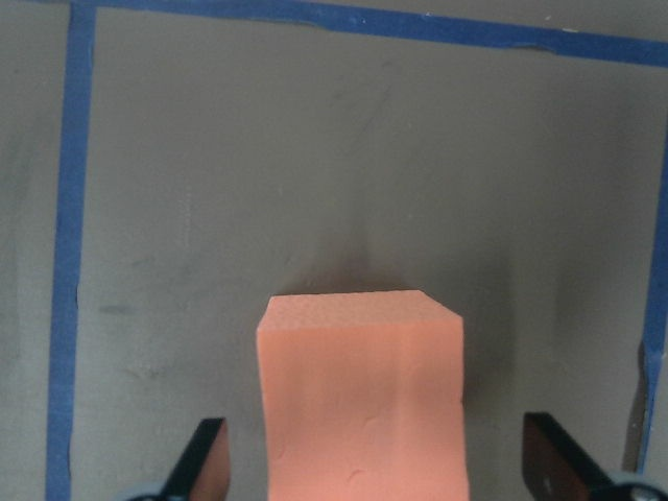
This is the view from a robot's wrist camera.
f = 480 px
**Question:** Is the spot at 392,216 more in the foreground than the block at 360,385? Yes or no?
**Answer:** No

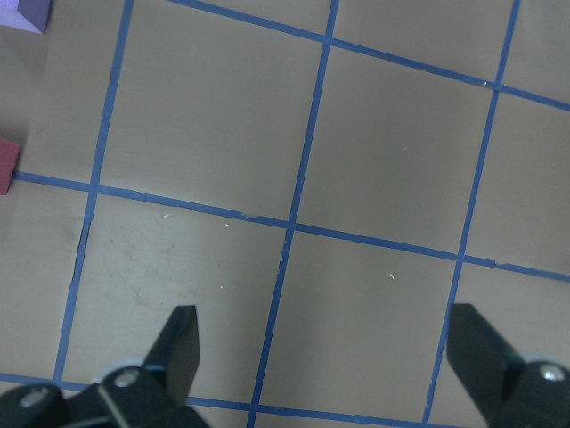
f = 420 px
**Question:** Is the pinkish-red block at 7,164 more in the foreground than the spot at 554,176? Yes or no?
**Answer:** Yes

